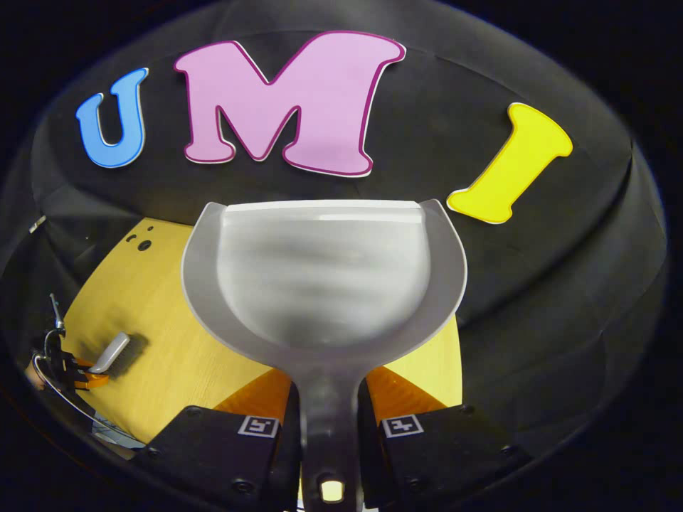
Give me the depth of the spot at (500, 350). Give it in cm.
48.5 cm or so.

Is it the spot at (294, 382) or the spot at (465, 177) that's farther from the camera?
The spot at (465, 177) is more distant.

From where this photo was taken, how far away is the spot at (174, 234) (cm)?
Depth: 54.3 cm.

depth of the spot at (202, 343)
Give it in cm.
Roughly 36.2 cm.

